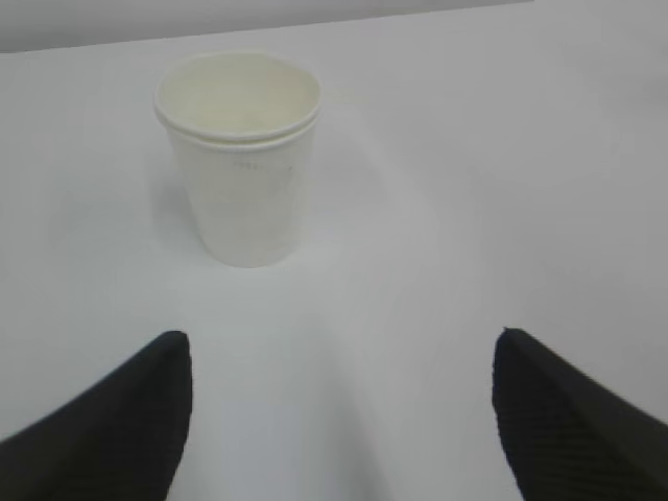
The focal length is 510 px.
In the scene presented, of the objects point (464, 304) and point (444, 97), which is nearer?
point (464, 304)

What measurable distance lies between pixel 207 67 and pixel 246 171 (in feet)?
0.20

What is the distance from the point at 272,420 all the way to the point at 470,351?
0.09 m

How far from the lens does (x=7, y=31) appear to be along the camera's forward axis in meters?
0.43

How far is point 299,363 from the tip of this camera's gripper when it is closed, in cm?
10.6

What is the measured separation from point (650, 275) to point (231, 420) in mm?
222

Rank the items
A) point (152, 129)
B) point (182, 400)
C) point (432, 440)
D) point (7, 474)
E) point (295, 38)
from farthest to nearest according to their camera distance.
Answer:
point (295, 38), point (152, 129), point (432, 440), point (182, 400), point (7, 474)

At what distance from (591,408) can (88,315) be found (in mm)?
215

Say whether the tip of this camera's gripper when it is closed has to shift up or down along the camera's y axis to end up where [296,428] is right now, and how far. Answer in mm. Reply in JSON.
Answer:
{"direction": "down", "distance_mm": 44}

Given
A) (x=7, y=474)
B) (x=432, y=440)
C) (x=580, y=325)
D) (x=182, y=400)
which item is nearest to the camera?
(x=7, y=474)

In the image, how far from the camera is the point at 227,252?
0.25 meters

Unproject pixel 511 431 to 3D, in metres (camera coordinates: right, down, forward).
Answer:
(0.038, 0.042, 0.109)

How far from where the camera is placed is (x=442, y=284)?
0.26m

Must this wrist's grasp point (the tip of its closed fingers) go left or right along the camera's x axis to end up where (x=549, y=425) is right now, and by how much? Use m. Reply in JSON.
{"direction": "right", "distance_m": 0.036}

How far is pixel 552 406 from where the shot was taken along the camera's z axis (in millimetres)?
92

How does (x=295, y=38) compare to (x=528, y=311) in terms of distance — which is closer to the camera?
(x=528, y=311)

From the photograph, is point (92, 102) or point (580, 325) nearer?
point (580, 325)

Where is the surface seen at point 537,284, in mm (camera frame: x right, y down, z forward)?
(103, 26, 261)

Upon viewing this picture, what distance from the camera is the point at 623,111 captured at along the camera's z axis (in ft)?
1.28

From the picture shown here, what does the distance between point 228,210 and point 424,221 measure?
0.12 m

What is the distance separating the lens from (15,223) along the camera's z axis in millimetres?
275

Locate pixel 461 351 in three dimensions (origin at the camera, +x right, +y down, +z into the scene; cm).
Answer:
(5.7, 5.3, 23.0)

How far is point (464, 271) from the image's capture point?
0.870 ft

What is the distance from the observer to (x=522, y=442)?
0.10 metres

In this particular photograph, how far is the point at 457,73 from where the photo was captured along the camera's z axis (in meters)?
0.42

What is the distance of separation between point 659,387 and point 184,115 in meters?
0.24

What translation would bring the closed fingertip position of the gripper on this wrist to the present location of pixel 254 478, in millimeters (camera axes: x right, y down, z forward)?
(-31, 57, 67)
